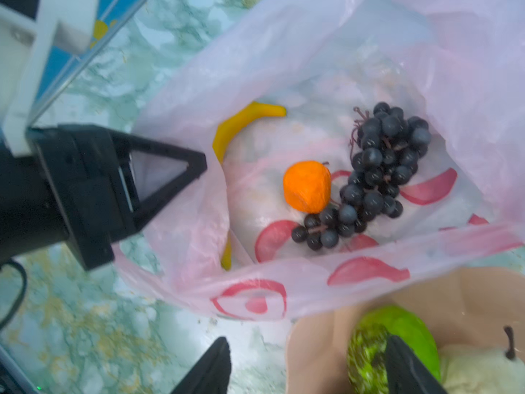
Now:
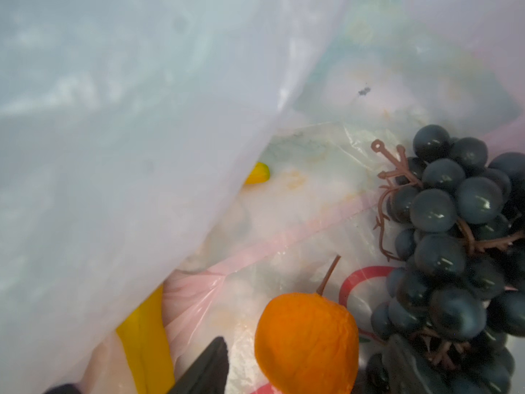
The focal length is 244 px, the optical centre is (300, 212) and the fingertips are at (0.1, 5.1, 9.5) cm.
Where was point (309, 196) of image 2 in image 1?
[304, 136]
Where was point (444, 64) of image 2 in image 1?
[377, 80]
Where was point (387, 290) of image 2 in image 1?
[347, 181]
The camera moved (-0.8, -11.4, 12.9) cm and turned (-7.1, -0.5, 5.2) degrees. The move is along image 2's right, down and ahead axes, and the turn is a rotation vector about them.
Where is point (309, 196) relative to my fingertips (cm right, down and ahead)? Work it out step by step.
Same point in image 1: (304, 136)
Lens distortion: small, but non-square pixels can throw off triangulation
Estimated depth ≈ 15.9 cm
Right of the camera = (x - centre x) × depth / focal length = (309 - 300) × 15.9 / 244 = 0.6 cm
Down from the camera = (y - centre y) × depth / focal length = (196 - 212) × 15.9 / 244 = -1.0 cm
Offset = (right, down, depth) - fingertips = (0.6, -1.0, 15.9) - (0.1, 5.1, 9.5) = (0.5, -6.1, 6.4) cm
Between the fingers? no
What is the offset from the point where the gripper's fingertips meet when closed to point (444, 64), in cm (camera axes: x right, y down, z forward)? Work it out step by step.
Same point in image 1: (377, 80)
Lens distortion: small
With the camera's turn undone = (377, 80) rotated by (7.1, 0.5, -5.2) degrees = (371, 30)
Shift in x = 371 - 444 = -73 px
Pixels from centre = 371 - 300 = 71 px
Depth = (focal length × move right - pixels from centre × move ahead) / shift = (244 × (-0.8) - 71 × 12.9) / (-73) = (-195.2 - 915.9) / (-73) = -1111.1 / (-73) = 15.2 cm
Right of the camera ≈ 8.9 cm
Down from the camera ≈ -8.6 cm
Offset = (right, down, depth) - fingertips = (8.9, -8.6, 15.2) - (0.1, 5.1, 9.5) = (8.8, -13.7, 5.7) cm
Between the fingers? no
